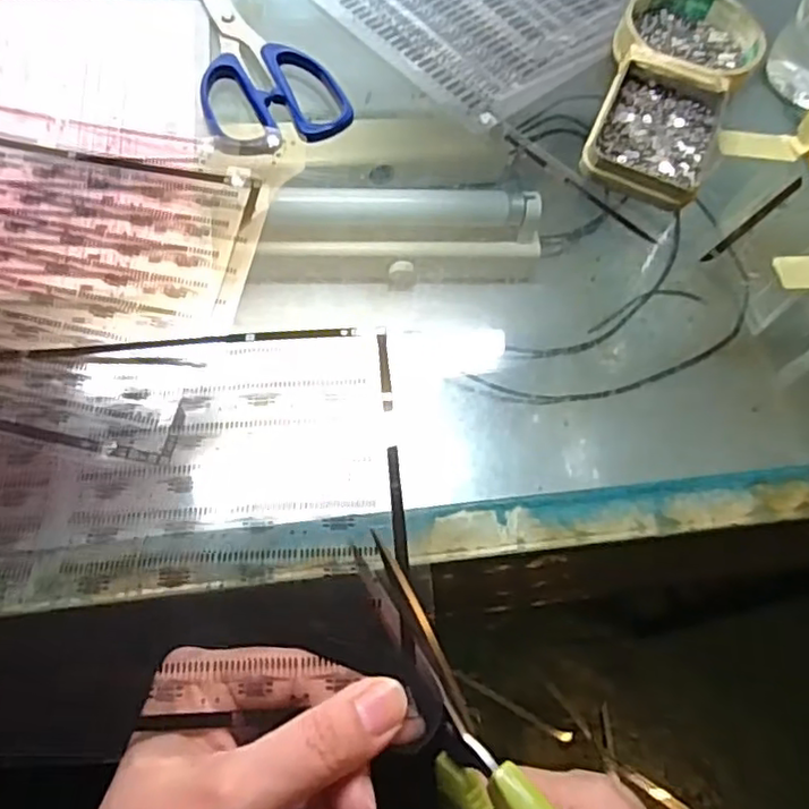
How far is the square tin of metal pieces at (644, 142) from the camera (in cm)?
38.6
